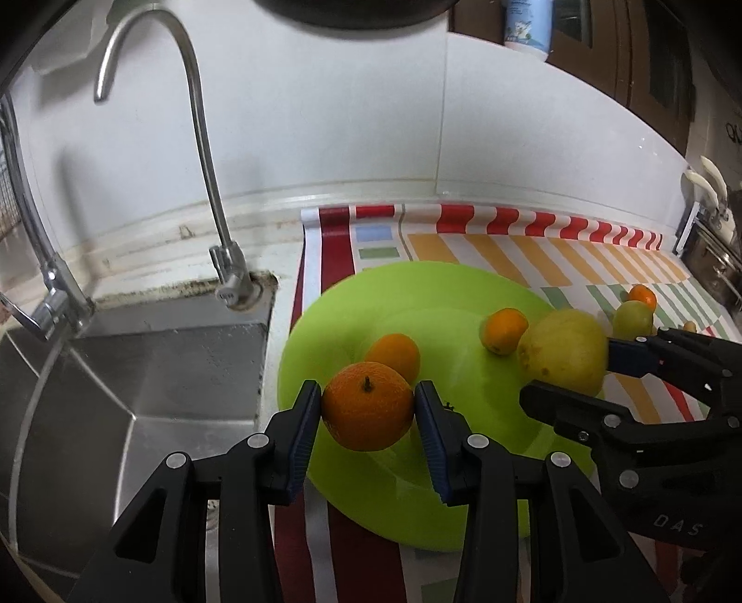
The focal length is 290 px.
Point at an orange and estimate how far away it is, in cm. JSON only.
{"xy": [367, 400], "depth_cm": 10.3}
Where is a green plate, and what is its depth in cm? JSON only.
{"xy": [434, 302], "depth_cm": 22.5}
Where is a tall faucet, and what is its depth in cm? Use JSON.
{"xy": [233, 291], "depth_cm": 22.2}
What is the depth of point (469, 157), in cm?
28.1
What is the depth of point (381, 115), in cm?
24.1
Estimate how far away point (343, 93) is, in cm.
22.0
